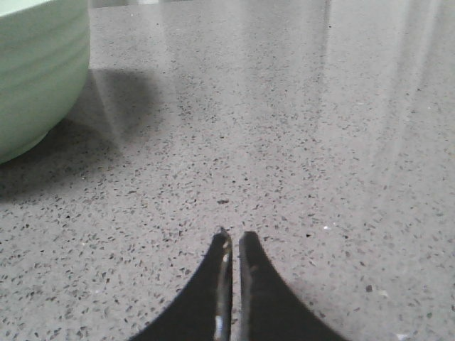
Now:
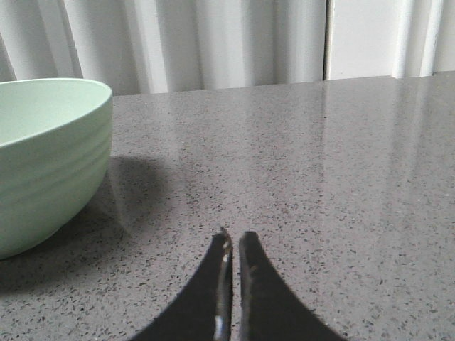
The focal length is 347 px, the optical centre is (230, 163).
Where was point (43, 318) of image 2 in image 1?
[27, 226]
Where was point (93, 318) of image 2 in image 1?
[80, 225]
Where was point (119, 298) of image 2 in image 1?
[108, 205]
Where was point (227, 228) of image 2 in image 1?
[222, 138]
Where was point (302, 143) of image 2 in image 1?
[304, 53]
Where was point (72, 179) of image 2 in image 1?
[44, 79]
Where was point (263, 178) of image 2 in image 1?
[261, 89]
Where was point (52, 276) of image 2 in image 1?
[36, 186]
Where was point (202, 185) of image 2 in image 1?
[195, 97]
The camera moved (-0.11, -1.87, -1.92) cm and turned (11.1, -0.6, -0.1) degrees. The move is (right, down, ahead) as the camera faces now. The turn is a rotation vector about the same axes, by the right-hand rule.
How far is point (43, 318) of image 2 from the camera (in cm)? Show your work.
Match in image 1: (27, 226)
Lens distortion: small
Corrected for the turn = (27, 226) rotated by (-11.1, 0.6, 0.1) degrees = (20, 298)
Parallax in x = 20 − 43 = -23 px
Pixels from centre = 20 − 230 = -210 px
Depth = (focal length × move right − pixels from centre × move ahead) ÷ parallax = (347 × (-0.11) − (-210) × (-1.92)) ÷ (-23) = (-38.17 − 403.2) ÷ (-23) = -441.37 ÷ (-23) = 19.2 cm
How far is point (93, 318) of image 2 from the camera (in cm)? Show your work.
Match in image 1: (80, 225)
Lens distortion: small
Corrected for the turn = (80, 225) rotated by (-11.1, 0.6, 0.1) degrees = (76, 297)
Parallax in y = 297 − 318 = -21 px
Pixels from centre = 297 − 163 = 134 px
Depth = (focal length × move down − pixels from centre × move ahead) ÷ parallax = (347 × (-1.87) − 134 × (-1.92)) ÷ (-21) = (-648.89 − (-257.28)) ÷ (-21) = -391.61 ÷ (-21) = 18.6 cm
